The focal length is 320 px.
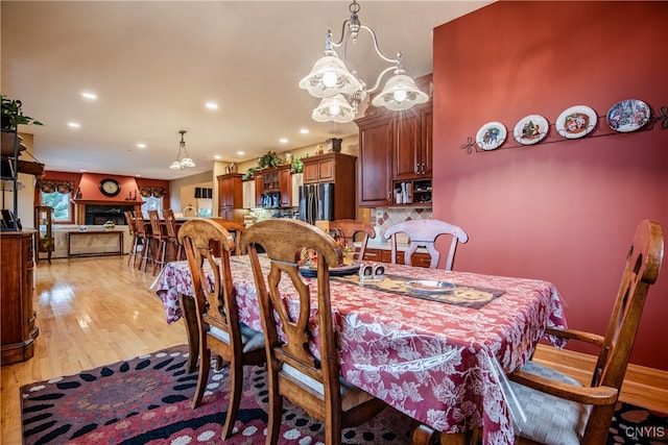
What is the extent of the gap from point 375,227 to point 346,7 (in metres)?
2.71

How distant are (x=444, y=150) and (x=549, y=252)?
3.80ft

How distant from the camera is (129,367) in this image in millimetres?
2230

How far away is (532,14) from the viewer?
2.33 m

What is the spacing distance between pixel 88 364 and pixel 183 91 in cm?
322

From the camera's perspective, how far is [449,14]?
8.64 ft

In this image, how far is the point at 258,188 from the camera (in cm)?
753

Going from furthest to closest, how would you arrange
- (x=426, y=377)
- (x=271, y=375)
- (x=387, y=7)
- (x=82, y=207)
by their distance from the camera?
(x=82, y=207), (x=387, y=7), (x=271, y=375), (x=426, y=377)

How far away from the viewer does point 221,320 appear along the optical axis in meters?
1.59

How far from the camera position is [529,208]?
2.34 meters

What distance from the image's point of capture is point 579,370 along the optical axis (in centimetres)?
215

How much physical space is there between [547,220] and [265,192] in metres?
5.96

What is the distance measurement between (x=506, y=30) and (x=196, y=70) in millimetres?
3022

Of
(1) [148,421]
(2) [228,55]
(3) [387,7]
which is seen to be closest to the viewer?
(1) [148,421]

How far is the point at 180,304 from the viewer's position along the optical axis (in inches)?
78.4

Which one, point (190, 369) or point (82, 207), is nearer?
point (190, 369)

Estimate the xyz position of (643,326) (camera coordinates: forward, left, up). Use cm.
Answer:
(195, -188, -63)

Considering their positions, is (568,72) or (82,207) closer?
(568,72)

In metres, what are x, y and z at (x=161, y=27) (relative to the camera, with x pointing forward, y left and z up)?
(2.75, 1.48, 1.67)

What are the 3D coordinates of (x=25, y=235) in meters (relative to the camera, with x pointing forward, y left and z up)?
(2.38, 2.28, -0.09)

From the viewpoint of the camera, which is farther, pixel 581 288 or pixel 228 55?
pixel 228 55

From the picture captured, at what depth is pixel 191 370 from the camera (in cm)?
213

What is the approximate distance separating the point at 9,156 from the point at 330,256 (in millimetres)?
3035
